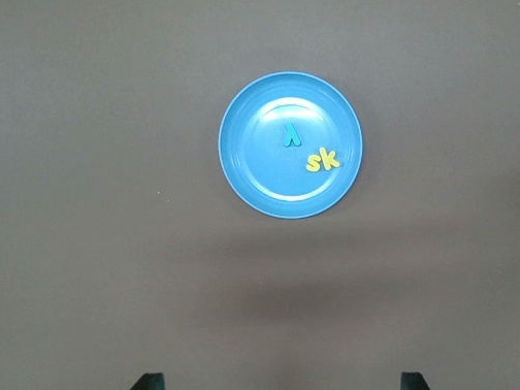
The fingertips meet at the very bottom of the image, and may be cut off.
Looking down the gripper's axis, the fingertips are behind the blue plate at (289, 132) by forty-one centimetres.
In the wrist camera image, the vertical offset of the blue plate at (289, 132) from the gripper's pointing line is sixteen centimetres up.
